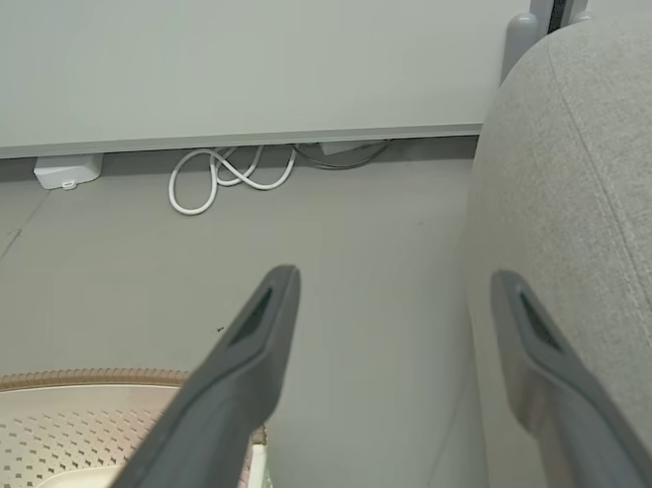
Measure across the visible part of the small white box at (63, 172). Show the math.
True size ≈ 9.8 cm
Edges: (35, 174), (100, 170)
Size in pixels = sqrt((100 - 35)^2 + (174 - 170)^2) = 65 px
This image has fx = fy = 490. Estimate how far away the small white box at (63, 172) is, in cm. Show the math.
Depth = focal length * true size / size in pixels = 490 * 9.8 / 65 = 73.9 cm
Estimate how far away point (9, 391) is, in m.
0.38
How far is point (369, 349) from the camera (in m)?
0.57
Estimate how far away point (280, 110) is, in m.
0.70
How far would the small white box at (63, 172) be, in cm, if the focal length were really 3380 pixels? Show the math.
Depth = focal length * true size / size in pixels = 3380 * 9.8 / 65 = 509.6 cm
